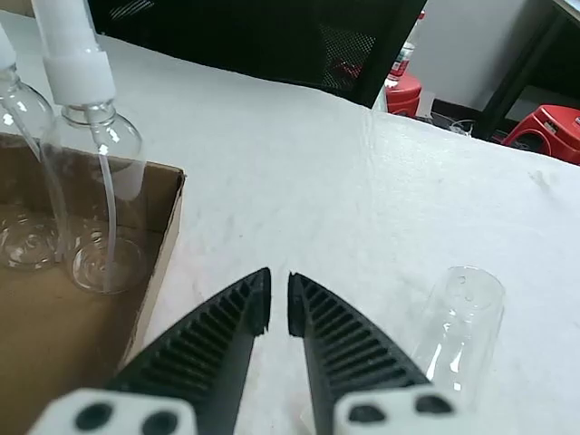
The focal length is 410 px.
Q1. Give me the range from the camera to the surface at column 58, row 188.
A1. approximately 17.7 cm

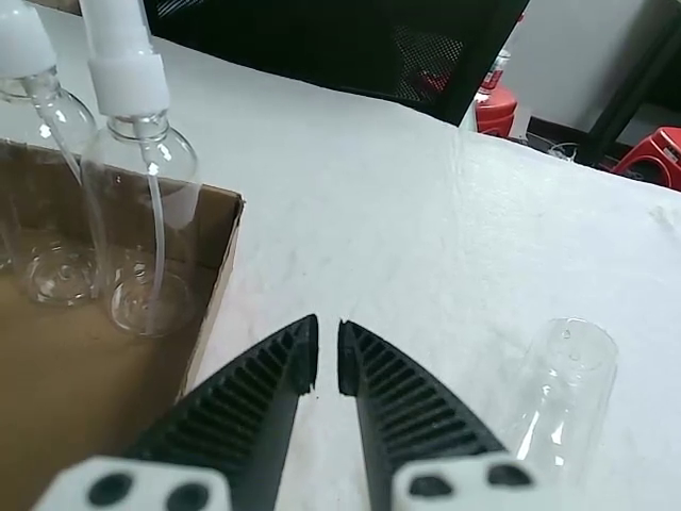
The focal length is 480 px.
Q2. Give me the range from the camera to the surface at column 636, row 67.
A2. approximately 181.9 cm

